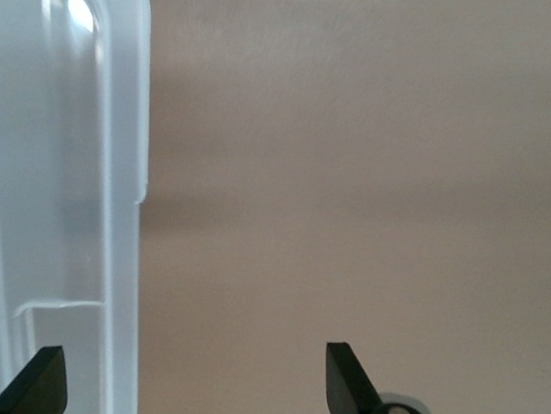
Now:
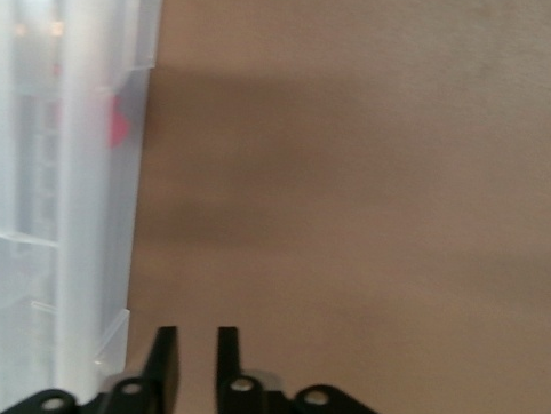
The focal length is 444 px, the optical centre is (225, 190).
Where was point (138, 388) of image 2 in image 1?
on the gripper
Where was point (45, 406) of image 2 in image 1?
on the gripper
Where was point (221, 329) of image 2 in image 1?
on the gripper
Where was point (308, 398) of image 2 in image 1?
on the gripper
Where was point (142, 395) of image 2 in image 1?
on the gripper
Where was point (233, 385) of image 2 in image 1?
on the gripper
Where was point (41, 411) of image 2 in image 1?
on the gripper
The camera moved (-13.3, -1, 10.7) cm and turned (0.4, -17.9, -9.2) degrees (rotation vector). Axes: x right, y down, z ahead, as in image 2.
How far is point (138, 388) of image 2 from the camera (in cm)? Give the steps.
Match in image 1: it moves with the camera, so can't triangulate
Depth by eye ≈ 11.7 cm
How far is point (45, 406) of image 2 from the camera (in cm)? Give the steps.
Match in image 1: it moves with the camera, so can't triangulate
Depth by eye ≈ 10.7 cm
